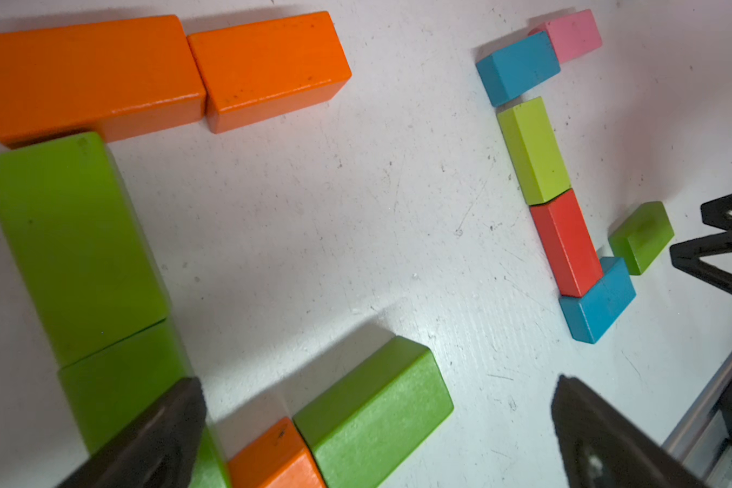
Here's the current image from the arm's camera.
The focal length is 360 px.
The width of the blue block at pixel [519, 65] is 2.8 cm.
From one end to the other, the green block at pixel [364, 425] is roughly 5.8 cm.
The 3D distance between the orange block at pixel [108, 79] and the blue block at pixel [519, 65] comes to 21.1 cm.
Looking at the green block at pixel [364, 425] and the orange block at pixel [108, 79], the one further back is the green block.
